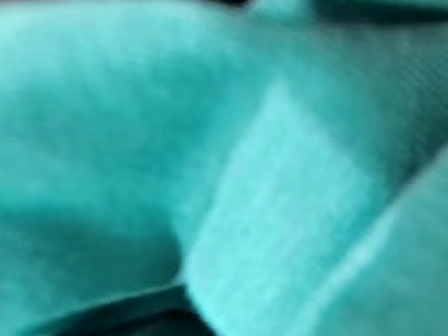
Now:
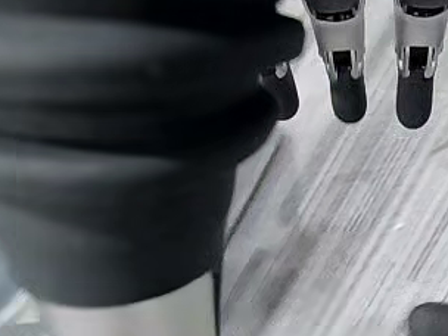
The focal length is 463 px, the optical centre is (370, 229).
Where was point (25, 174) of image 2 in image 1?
moved
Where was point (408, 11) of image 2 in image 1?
moved
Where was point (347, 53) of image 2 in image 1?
moved
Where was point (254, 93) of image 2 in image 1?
on the gripper
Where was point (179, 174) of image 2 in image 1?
on the gripper
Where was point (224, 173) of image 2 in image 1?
on the gripper
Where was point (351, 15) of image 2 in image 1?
moved
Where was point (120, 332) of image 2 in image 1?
moved
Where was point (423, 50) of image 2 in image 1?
moved
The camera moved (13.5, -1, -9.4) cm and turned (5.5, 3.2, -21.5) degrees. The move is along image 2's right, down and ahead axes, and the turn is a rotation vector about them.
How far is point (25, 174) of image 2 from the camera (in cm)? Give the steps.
Same point in image 1: it moved, so can't triangulate
Estimated depth: about 5.5 cm
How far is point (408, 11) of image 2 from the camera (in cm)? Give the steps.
Same point in image 1: it moved, so can't triangulate
Estimated depth: about 14.1 cm
